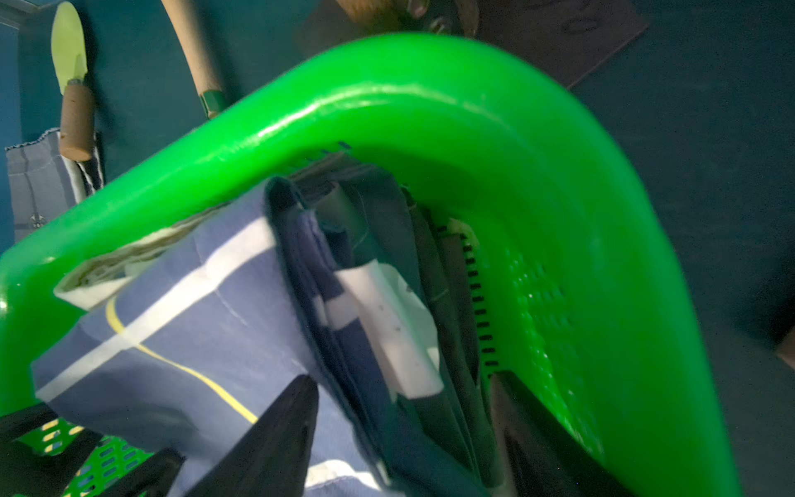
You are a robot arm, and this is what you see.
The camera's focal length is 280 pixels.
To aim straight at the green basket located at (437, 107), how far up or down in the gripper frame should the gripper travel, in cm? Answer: 8.4 cm up
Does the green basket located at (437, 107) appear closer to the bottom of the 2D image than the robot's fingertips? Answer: no
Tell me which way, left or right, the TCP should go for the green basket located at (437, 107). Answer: right
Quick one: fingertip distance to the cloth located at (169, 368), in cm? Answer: approx. 9.6 cm
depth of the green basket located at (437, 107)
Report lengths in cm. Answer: approx. 7.4 cm
